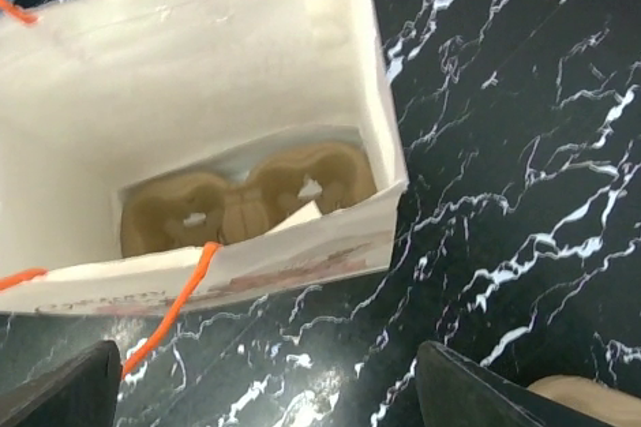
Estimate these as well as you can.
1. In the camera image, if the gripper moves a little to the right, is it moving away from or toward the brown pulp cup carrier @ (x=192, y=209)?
Away from
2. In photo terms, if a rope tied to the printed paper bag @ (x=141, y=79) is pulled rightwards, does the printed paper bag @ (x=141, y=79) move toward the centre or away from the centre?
Toward the centre
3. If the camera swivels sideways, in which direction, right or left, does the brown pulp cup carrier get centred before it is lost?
Left
